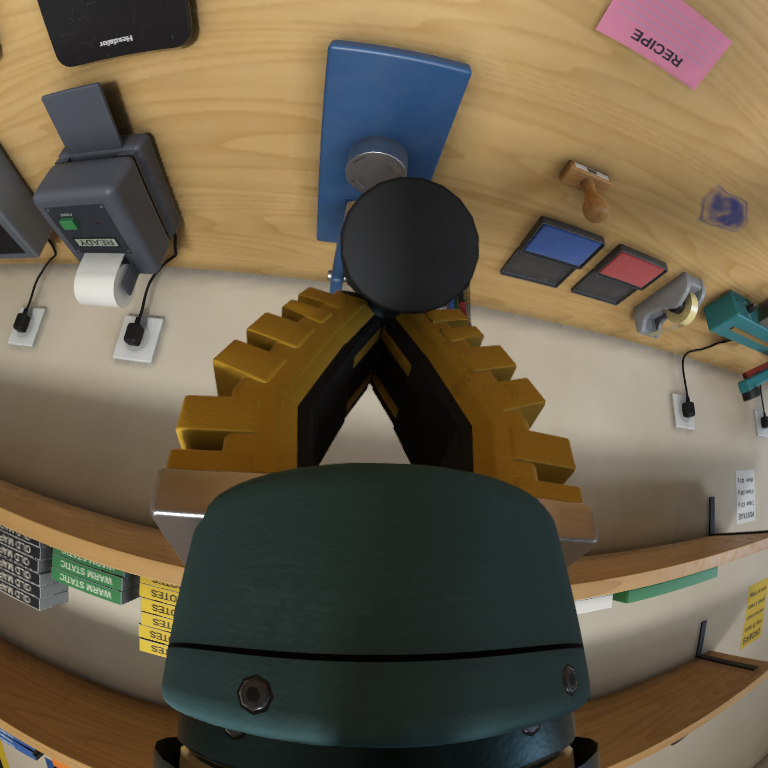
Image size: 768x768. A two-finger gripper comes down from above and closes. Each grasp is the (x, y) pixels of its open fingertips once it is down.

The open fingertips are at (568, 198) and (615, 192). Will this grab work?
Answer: Yes

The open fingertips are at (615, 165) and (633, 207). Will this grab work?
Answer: No

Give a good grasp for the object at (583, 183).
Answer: [[565, 209], [619, 188]]

